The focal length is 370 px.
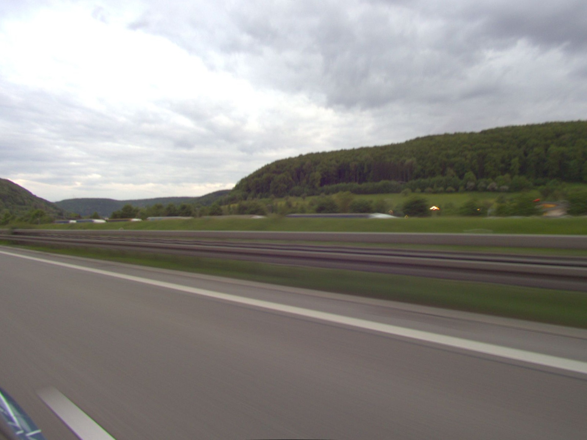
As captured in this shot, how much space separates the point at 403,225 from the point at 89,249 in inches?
883

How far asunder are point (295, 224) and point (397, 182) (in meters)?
12.0

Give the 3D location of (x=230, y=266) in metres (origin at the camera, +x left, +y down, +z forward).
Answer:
(1.87, 1.34, 10.83)

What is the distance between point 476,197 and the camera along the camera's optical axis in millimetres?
70771

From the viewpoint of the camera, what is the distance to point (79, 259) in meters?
15.8

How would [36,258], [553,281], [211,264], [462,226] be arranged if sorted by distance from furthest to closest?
1. [462,226]
2. [36,258]
3. [211,264]
4. [553,281]

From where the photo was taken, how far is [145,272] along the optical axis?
11.6 m

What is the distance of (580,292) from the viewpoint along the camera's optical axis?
15.7ft

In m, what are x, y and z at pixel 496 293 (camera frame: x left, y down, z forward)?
(-3.30, 1.16, 5.94)

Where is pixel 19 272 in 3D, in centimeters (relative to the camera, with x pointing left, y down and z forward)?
(903, 168, 1211)

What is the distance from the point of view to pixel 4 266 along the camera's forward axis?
13929 mm

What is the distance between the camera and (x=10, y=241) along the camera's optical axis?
29.9m

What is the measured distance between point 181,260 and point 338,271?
6.98m

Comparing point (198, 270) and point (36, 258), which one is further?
point (36, 258)

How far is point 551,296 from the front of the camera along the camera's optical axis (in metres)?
5.62

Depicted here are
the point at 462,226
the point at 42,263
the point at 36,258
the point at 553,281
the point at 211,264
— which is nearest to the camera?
the point at 553,281

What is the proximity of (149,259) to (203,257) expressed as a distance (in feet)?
14.6

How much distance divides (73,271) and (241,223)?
31.3 metres

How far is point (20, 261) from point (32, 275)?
19.0 feet

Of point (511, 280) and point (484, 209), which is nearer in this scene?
point (511, 280)

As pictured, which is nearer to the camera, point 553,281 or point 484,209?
point 553,281

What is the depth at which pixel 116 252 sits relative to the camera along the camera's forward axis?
50.4 ft

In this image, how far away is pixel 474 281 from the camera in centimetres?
567
